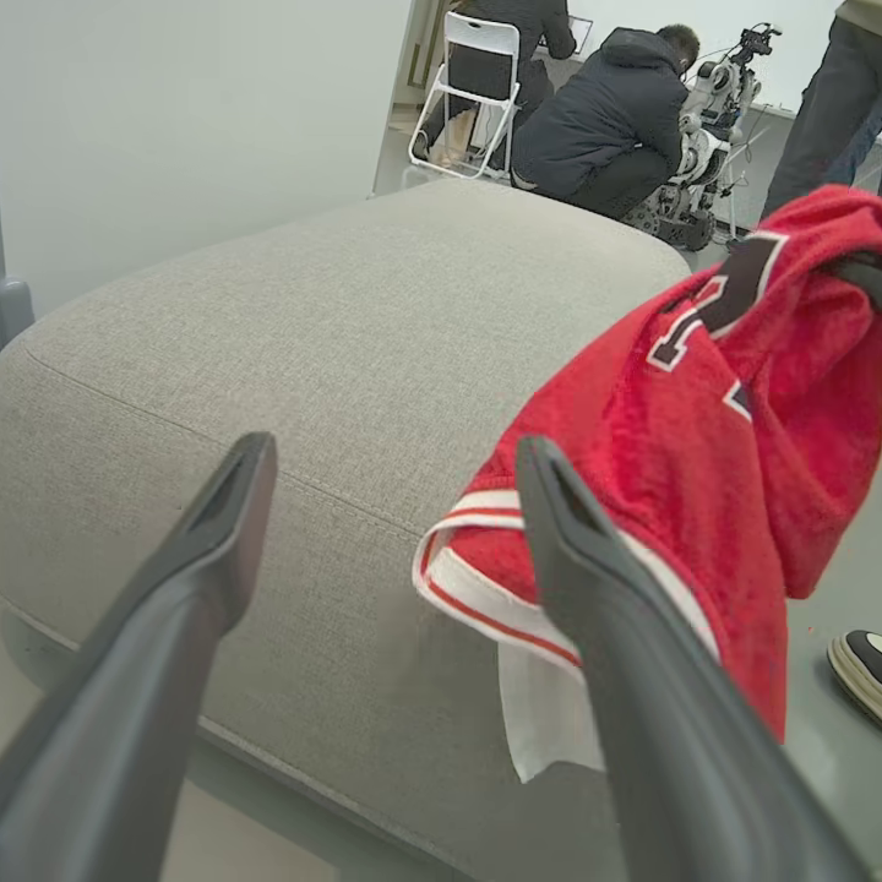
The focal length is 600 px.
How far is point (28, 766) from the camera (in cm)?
5.5
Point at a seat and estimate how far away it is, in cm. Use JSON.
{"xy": [467, 32], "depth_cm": 261.2}
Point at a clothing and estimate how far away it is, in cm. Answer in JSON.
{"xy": [712, 412], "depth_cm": 21.1}
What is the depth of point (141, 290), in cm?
45.3
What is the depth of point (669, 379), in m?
0.22
